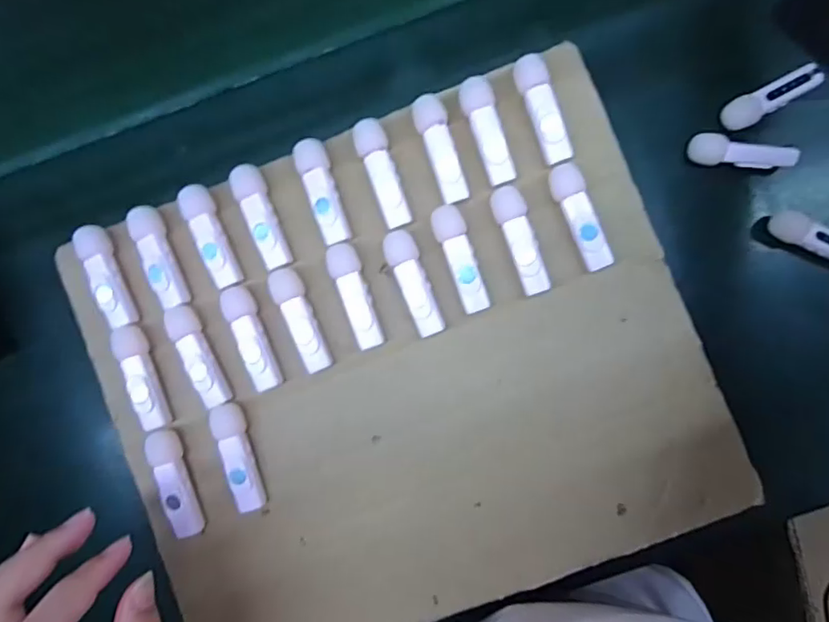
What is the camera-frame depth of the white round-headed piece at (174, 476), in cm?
33.0
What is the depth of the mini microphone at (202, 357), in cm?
33.1
